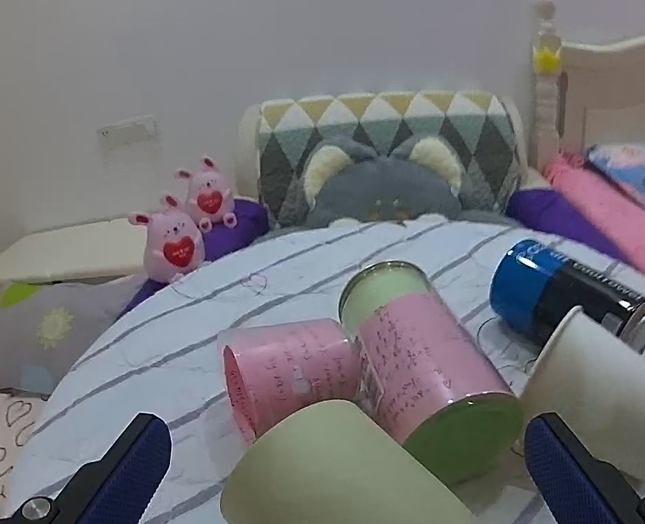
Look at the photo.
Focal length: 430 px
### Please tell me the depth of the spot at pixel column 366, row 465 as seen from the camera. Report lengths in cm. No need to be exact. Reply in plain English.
I'd estimate 14 cm.

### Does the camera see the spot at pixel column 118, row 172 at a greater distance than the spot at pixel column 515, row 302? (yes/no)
yes

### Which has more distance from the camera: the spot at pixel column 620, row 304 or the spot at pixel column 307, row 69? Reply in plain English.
It's the spot at pixel column 307, row 69.

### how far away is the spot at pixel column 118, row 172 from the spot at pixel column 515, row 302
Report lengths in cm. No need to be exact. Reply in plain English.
Estimated: 139 cm.

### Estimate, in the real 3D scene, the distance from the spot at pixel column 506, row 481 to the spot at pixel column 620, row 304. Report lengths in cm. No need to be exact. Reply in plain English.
Best guess: 13 cm.

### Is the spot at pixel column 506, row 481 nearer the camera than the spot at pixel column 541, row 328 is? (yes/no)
yes

